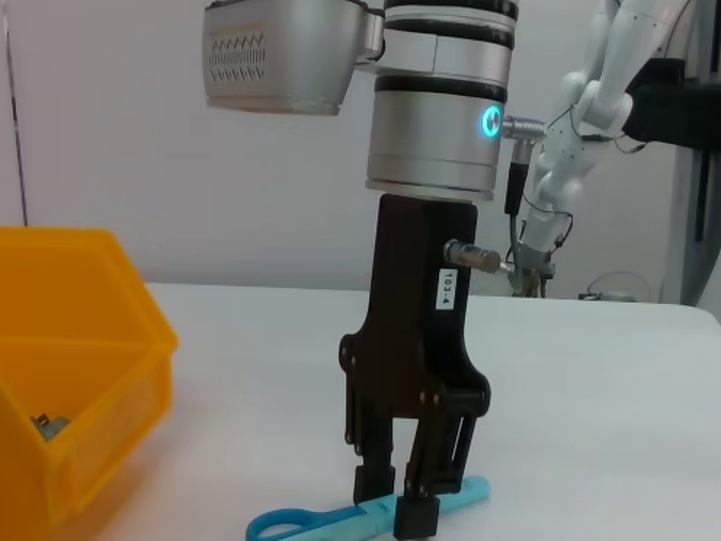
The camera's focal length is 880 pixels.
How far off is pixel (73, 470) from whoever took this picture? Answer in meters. Approximately 0.361 m.
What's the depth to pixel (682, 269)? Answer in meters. Approximately 1.946 m.
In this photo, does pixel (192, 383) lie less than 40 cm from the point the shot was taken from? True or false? False.
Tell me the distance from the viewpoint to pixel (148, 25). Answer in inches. Approximately 30.4 in.
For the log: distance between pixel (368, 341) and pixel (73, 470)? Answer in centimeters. Approximately 13.1 cm.
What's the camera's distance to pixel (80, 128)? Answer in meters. Approximately 0.804 m.
